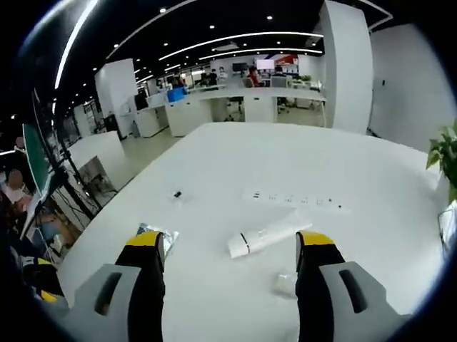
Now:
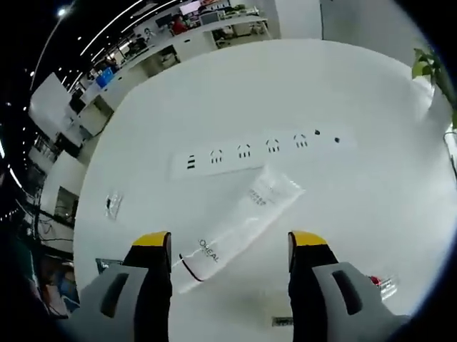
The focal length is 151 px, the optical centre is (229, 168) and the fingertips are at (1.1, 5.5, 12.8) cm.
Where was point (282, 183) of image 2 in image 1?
[303, 218]
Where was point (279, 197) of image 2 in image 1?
[300, 224]
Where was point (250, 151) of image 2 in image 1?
[292, 199]
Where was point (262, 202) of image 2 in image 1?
[290, 224]
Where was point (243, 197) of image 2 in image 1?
[281, 219]
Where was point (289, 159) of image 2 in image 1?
[310, 209]
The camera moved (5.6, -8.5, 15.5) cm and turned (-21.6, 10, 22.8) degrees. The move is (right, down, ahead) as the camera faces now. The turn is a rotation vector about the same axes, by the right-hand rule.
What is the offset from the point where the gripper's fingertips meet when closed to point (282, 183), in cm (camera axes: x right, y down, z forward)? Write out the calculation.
In image 1: (303, 218)
Lens distortion: too large to triangulate
Estimated depth ≈ 18.0 cm
Right of the camera ≈ 6.6 cm
Down from the camera ≈ 1.9 cm
Offset = (right, down, depth) − fingertips = (6.6, 1.9, 18.0) − (1.1, 5.5, 12.8) = (5.5, -3.6, 5.2) cm
Would the fingertips close on that exact spot? no
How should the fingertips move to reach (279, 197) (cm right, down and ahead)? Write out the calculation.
In image 1: (300, 224)
Lens distortion: too large to triangulate
Estimated depth ≈ 17.4 cm
Right of the camera ≈ 6.1 cm
Down from the camera ≈ 3.5 cm
Offset = (right, down, depth) − fingertips = (6.1, 3.5, 17.4) − (1.1, 5.5, 12.8) = (5.0, -2.0, 4.6) cm
Would the fingertips close on that exact spot? no
